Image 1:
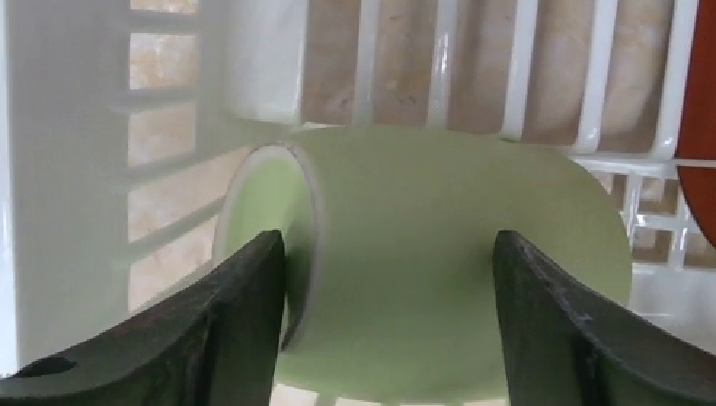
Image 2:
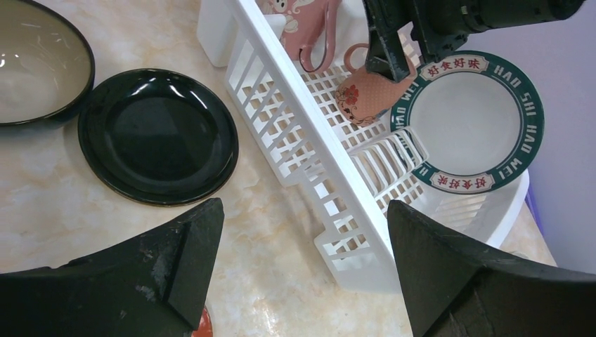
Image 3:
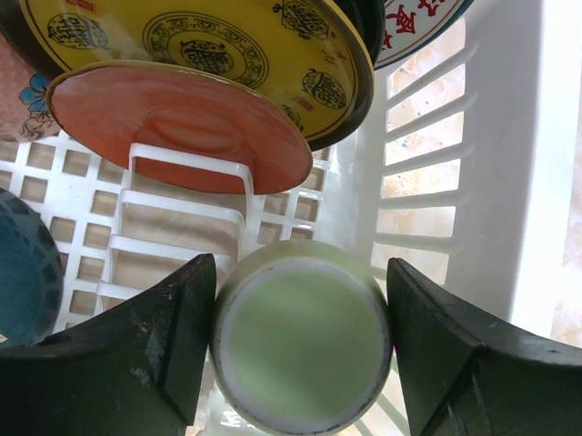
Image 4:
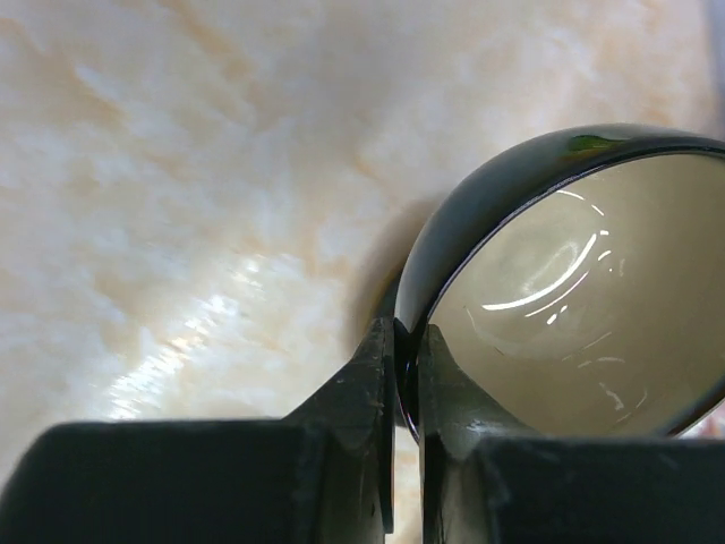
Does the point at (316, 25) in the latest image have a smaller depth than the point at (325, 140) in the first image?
Nope.
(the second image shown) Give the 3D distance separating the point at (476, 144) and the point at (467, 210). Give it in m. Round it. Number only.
0.09
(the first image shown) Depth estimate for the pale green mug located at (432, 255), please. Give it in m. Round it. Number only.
0.15
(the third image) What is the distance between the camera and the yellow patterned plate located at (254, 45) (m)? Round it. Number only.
0.16
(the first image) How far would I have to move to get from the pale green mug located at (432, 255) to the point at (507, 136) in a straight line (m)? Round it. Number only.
0.06
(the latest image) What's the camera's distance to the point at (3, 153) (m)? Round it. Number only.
0.19
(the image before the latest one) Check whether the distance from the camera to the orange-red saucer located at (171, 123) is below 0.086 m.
Nope.
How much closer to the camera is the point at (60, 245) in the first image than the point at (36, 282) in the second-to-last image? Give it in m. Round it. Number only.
0.06
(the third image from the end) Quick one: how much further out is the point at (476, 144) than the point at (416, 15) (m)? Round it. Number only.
0.13
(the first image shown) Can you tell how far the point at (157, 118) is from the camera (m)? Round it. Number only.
0.17
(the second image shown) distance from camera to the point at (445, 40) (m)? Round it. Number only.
0.31
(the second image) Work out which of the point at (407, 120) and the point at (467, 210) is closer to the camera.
point at (467, 210)
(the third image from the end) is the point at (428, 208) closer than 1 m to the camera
Yep.
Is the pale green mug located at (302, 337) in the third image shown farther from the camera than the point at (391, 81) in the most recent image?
Nope.
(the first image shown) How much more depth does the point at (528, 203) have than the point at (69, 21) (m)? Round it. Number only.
0.03
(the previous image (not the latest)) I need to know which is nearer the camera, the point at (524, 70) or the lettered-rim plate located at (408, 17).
point at (524, 70)
